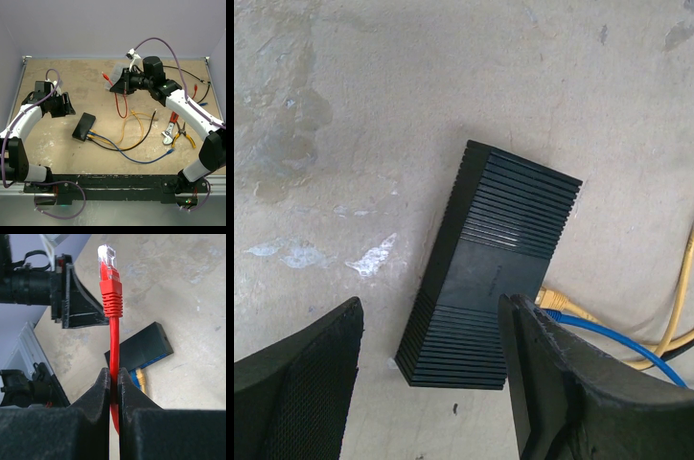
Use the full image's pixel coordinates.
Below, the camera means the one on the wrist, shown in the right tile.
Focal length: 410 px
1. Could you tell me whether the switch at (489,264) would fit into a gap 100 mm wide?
Yes
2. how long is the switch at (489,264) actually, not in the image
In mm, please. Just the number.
137
